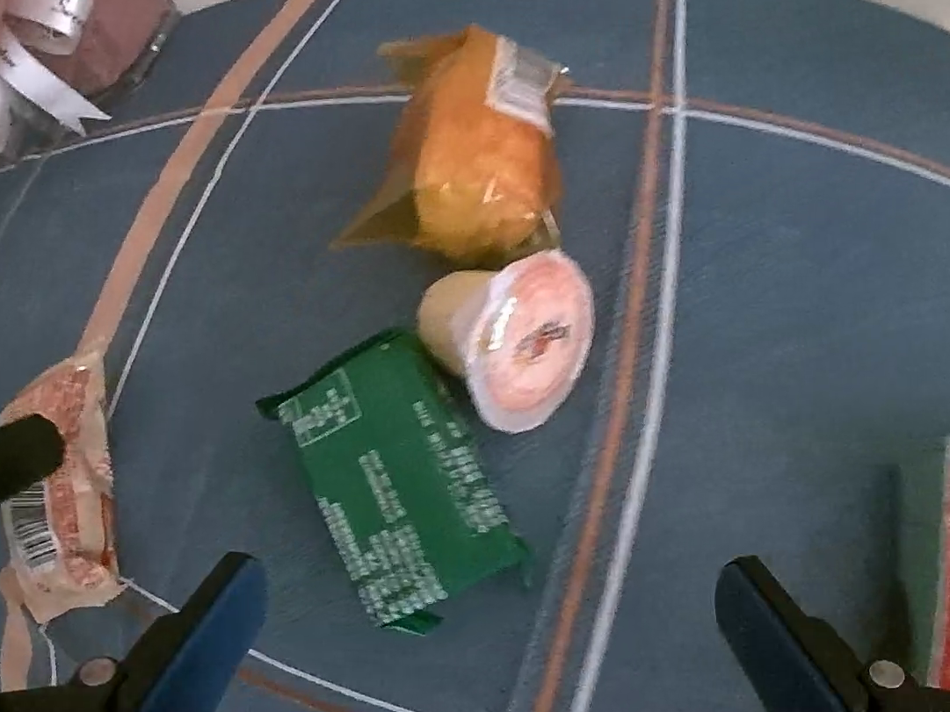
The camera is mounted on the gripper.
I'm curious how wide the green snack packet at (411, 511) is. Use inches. Something like 1.7in.
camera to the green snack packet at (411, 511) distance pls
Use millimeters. 135mm, roughly.
